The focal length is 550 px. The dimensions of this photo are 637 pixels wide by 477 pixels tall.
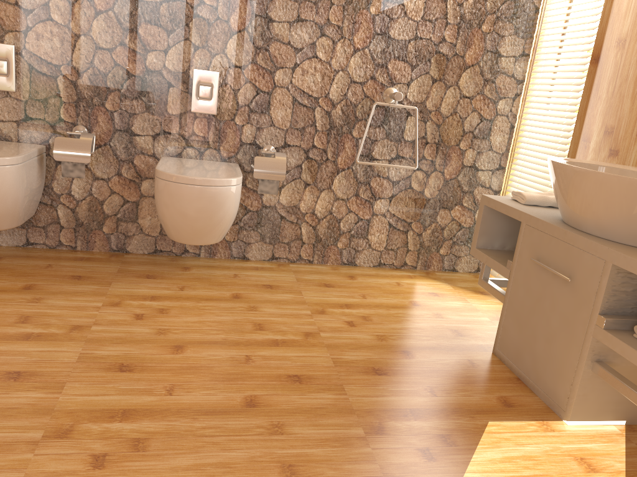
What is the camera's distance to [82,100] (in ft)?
8.26

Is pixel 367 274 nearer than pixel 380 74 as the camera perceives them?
No

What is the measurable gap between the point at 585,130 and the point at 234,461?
81.0 inches

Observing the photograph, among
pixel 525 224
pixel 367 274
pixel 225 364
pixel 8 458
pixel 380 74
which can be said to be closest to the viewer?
pixel 8 458

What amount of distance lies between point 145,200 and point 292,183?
0.73 meters

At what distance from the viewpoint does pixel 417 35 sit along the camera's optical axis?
8.95 ft

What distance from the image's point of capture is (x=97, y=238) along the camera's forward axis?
2705mm

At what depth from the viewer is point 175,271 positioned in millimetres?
2610

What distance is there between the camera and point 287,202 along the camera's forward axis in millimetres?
2837

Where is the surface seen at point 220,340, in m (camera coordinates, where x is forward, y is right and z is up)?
(1.98, -0.35, -0.37)

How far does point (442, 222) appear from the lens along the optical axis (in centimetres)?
304

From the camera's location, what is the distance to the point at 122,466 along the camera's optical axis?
130 cm

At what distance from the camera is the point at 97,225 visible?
2.69 metres

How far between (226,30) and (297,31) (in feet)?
1.09

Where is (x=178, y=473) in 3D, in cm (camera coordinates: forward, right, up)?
(130, -33, -55)

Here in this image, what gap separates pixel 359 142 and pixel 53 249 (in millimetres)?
1603

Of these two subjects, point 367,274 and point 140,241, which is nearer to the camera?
point 140,241

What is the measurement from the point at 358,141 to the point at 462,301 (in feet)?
3.14

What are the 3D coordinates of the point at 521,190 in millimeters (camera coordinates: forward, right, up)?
(2897, 1067, 253)

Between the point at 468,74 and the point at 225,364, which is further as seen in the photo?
the point at 468,74

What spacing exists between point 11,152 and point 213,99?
89 cm

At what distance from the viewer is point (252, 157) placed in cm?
274

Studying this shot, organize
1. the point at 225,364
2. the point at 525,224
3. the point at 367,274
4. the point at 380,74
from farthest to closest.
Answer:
the point at 367,274, the point at 380,74, the point at 525,224, the point at 225,364
